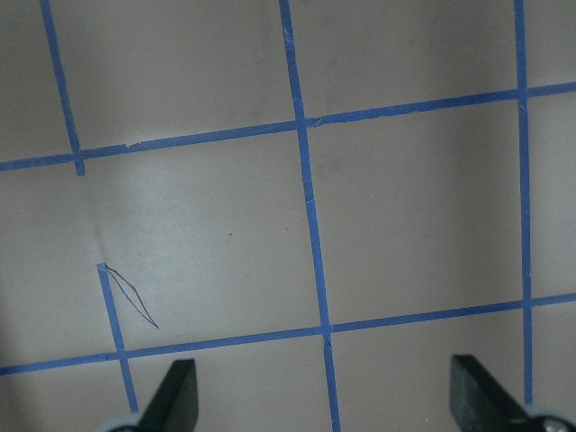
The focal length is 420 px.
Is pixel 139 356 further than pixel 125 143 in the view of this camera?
Yes

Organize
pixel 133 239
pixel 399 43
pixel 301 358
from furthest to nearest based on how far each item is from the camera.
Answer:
pixel 301 358 > pixel 133 239 > pixel 399 43

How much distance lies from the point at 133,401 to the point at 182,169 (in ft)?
0.974

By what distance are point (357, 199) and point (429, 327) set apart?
17.9 centimetres

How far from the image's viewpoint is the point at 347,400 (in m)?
0.515

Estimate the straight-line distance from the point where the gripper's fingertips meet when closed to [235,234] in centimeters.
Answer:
32.5

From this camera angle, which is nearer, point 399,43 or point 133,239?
point 399,43

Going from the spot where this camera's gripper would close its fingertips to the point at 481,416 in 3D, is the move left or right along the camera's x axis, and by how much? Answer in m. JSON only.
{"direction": "right", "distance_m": 0.044}

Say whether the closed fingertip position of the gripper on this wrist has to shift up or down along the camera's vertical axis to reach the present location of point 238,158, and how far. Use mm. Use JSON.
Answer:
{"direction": "up", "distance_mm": 120}

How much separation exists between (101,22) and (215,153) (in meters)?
0.176

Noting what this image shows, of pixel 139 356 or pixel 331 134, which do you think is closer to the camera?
pixel 331 134

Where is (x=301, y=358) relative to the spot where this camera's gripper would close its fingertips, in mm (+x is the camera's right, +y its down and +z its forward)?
(-2, 116, 344)

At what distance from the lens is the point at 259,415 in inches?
20.41

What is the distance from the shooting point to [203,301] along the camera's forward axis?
48.9cm

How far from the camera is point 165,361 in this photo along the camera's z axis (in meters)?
0.503

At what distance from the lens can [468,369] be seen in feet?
0.435

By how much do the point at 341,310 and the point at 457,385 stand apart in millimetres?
358

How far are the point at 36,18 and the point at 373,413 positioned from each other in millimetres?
589

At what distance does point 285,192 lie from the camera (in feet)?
1.524

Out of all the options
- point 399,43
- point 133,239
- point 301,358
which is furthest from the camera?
point 301,358

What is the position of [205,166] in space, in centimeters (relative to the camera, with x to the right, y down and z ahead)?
(-9.7, -5.2, 45.8)

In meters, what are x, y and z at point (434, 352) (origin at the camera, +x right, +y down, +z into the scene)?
(0.170, 0.169, 0.503)

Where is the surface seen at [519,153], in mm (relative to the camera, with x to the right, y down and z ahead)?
(250, -66, 458)

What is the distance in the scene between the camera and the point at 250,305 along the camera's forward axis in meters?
0.490

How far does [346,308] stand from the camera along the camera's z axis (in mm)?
492

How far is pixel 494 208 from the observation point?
0.470 metres

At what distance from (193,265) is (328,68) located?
0.265 metres
